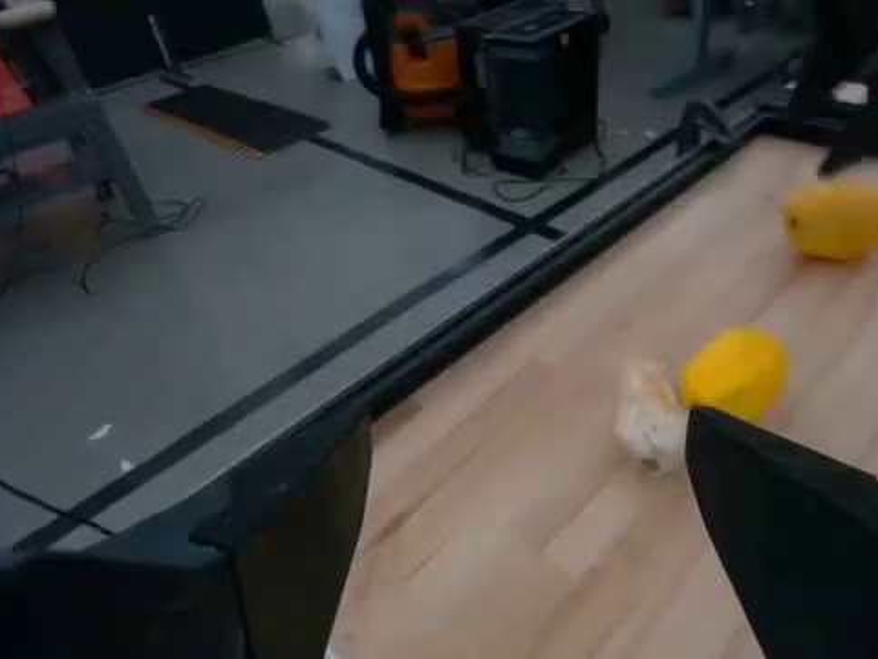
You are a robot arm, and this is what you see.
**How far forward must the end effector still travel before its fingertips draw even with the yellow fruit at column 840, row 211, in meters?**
about 0.323 m

